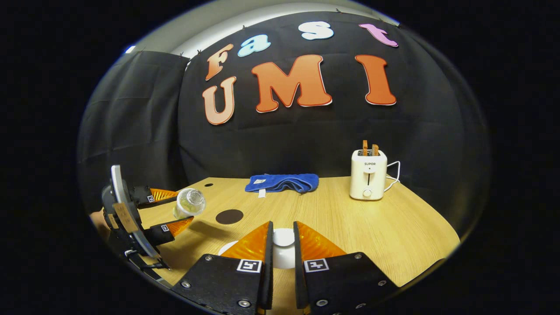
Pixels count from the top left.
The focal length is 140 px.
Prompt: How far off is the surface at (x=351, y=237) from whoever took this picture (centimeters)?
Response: 23.1 cm

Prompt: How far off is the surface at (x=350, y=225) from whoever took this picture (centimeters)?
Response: 27.1 cm

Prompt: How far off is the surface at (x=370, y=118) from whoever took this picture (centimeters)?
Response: 44.7 cm

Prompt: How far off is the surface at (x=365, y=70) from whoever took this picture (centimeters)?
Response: 36.7 cm

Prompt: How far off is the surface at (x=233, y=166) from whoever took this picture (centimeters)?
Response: 78.5 cm

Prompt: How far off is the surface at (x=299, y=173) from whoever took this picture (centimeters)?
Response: 67.0 cm

